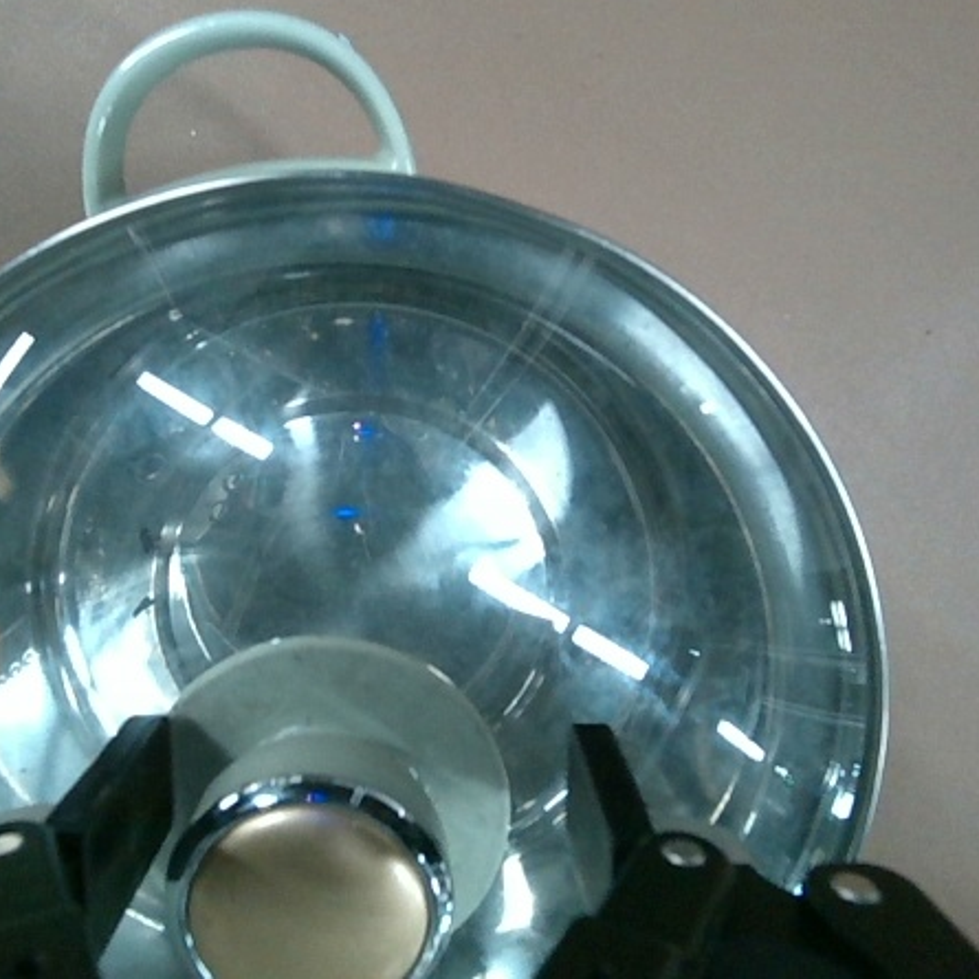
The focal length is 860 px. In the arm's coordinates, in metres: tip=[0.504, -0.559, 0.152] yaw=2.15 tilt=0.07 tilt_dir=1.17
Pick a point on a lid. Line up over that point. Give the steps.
Lid: at (399, 412)
Going straight down, the gripper lands at: (369, 782)
Gap right in the image ≈ 0.009 m
Gap up in the image ≈ 0.061 m
Image right, in the arm's axes = (cos(yaw), sin(yaw)) = (cos(2.15), sin(2.15)) = (-0.547, 0.837)
Image up, in the arm's axes = (-sin(yaw), cos(yaw)) = (-0.837, -0.547)
Move = gap right × image right + gap up × image up = 0.009 × (-0.547, 0.837) + 0.061 × (-0.837, -0.547) = (-0.056, -0.026) m
New position = tip + move = (0.504, -0.559) + (-0.056, -0.026) = (0.448, -0.585) m
Distance to move = √((-0.056)² + (-0.026)²) = 0.062 m
Already lined up (within 0.02 m)? 0.062 ≥ 0.02, so no
